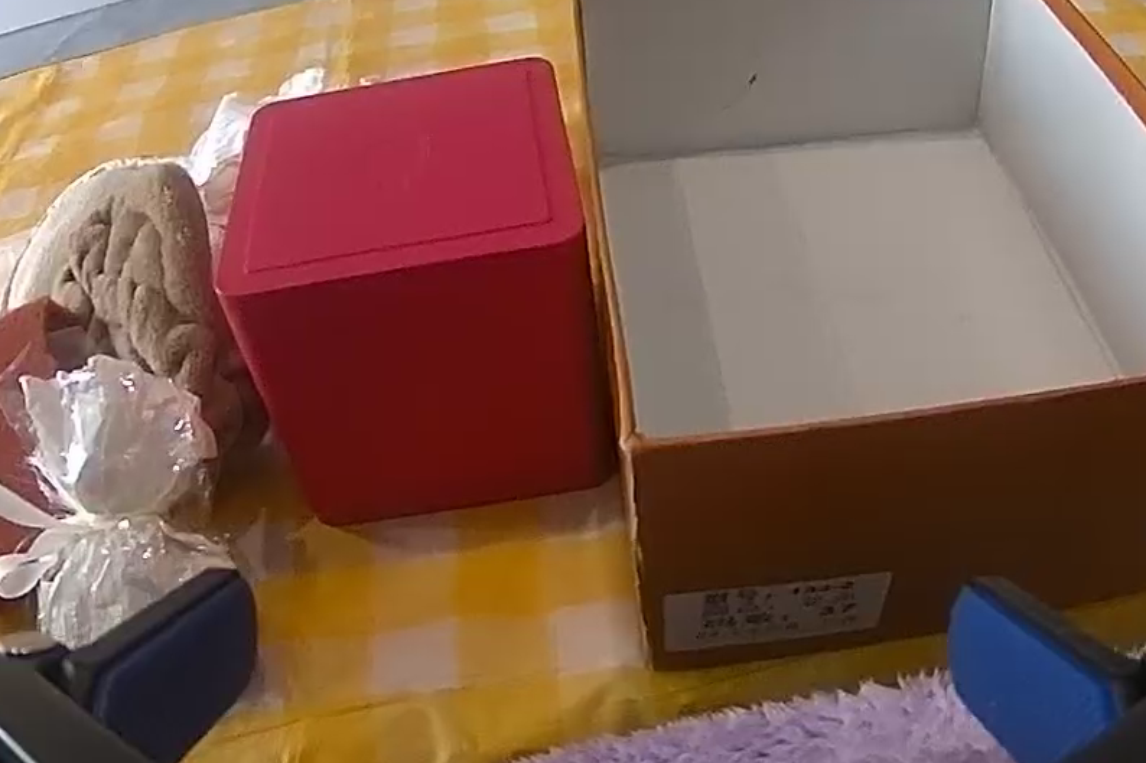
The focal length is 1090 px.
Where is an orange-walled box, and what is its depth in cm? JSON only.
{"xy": [940, 315], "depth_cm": 45.5}
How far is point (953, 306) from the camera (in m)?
0.458
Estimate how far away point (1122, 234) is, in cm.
40.2
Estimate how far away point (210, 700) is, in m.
0.112
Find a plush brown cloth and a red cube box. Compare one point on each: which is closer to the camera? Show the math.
Plush brown cloth: at (121, 250), depth ≈ 39.4 cm
Red cube box: at (403, 276), depth ≈ 32.6 cm
Comparison: 32.6 < 39.4
Closer to the camera: red cube box
